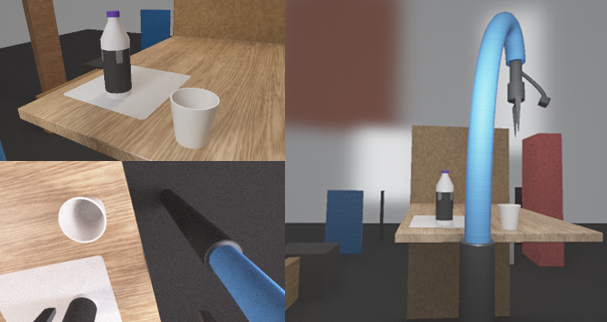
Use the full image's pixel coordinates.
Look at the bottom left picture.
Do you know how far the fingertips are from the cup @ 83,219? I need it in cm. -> 34.0 cm
